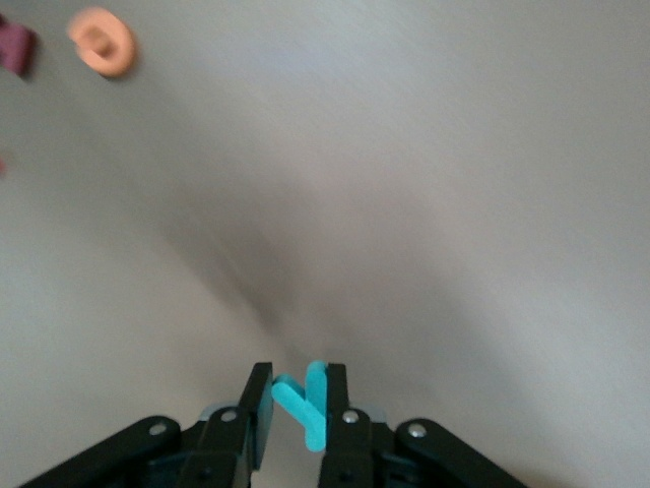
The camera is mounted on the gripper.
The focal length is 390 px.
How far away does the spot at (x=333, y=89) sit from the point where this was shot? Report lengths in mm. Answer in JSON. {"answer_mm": 181}
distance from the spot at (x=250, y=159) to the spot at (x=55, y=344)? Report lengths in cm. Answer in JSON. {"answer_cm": 15.7}
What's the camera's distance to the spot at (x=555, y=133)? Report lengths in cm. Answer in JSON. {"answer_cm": 17.8}
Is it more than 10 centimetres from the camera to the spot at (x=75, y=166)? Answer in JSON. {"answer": true}
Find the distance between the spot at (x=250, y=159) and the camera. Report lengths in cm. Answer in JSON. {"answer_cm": 19.0}
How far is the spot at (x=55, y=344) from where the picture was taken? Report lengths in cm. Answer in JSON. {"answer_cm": 22.3}
